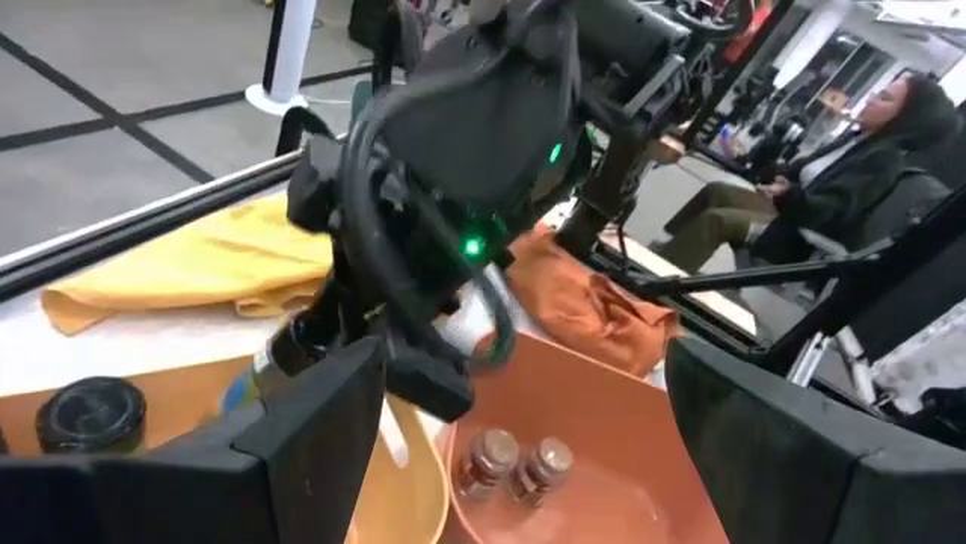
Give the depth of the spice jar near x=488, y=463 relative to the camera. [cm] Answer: Roughly 39.0 centimetres
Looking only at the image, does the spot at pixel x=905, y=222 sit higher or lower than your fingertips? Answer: Higher
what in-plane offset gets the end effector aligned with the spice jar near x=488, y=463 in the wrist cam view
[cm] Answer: Left 0.9 centimetres; down 21.8 centimetres
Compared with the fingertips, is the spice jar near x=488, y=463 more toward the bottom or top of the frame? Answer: Bottom
